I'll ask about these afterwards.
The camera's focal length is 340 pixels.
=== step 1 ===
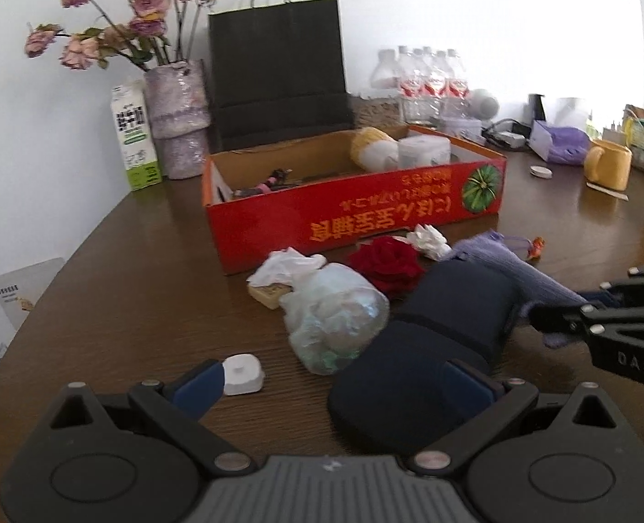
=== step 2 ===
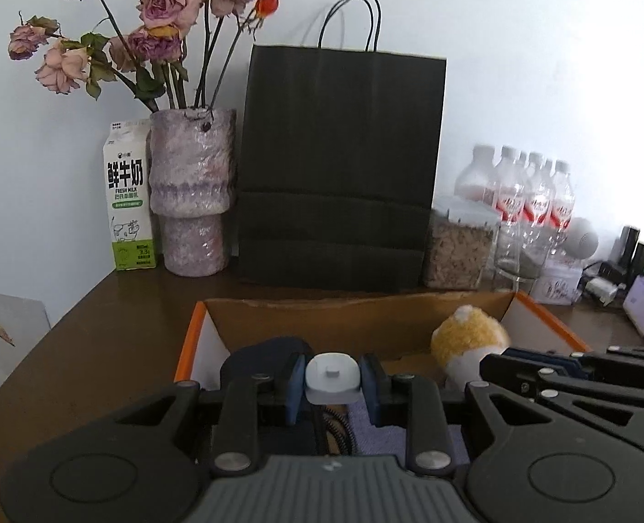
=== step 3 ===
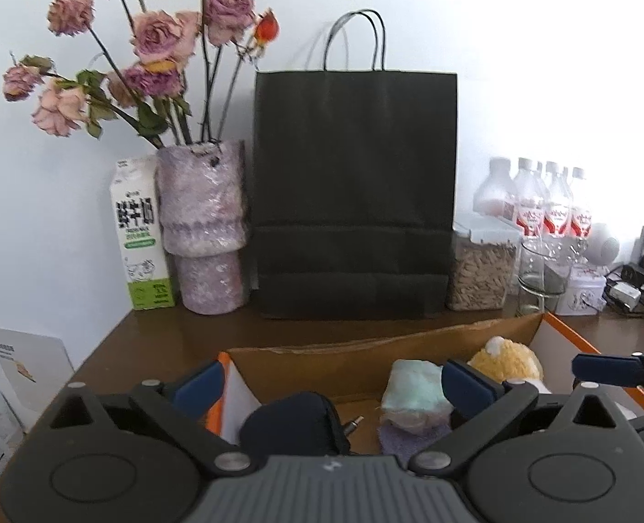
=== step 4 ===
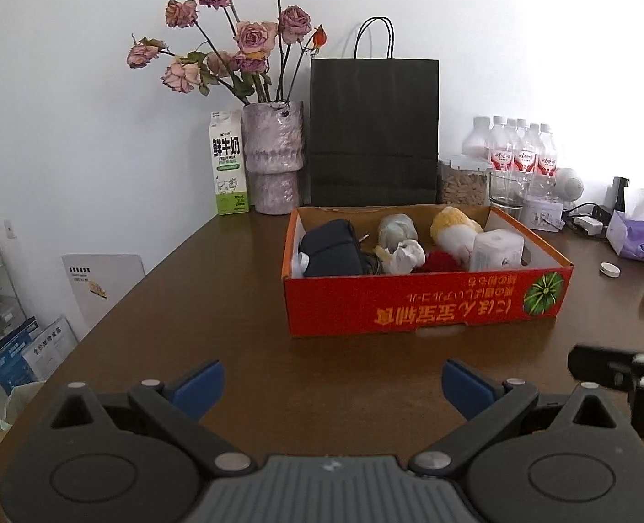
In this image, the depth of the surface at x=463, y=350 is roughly 31.2 cm.
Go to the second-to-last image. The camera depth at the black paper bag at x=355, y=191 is 41.5 cm.
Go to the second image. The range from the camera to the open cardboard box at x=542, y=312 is 29.2 cm.
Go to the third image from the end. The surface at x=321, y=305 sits 30.2 cm from the camera.
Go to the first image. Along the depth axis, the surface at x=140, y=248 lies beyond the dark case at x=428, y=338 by 22.3 cm.
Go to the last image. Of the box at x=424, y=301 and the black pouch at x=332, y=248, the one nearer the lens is the box.
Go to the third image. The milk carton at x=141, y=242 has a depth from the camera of 45.5 cm.
